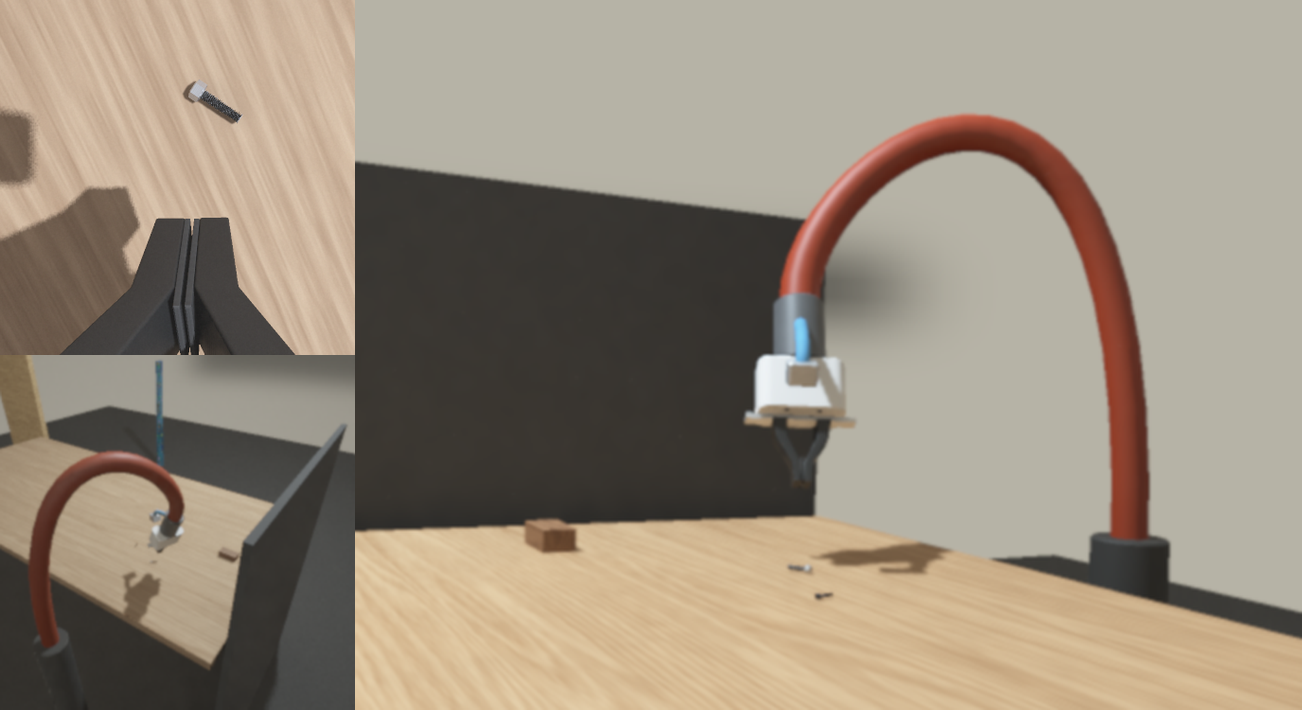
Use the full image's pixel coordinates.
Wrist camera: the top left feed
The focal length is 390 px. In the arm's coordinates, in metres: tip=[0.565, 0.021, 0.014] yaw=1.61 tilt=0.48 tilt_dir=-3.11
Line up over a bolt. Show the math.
Bolt: at (211, 99)
Going straight down, the gripper lands at: (210, 192)
Error right in the image ≈ 0.002 m
Error up in the image ≈ 0.042 m
Image right, in the arm's axes = (cos(yaw), sin(yaw)) = (cos(1.61), sin(1.61)) = (-0.039, 0.999)
Image up, in the arm's axes = (-sin(yaw), cos(yaw)) = (-0.999, -0.039)
Move = error right × image right + error up × image up = 0.002 × (-0.039, 0.999) + 0.042 × (-0.999, -0.039) = (-0.042, 0.000) m
New position = tip + move = (0.565, 0.021) + (-0.042, 0.000) = (0.523, 0.021) m
Distance to move = √((-0.042)² + 0.000²) = 0.042 m
Lined up before moving (within 0.02 m)? 0.042 ≥ 0.02, so no
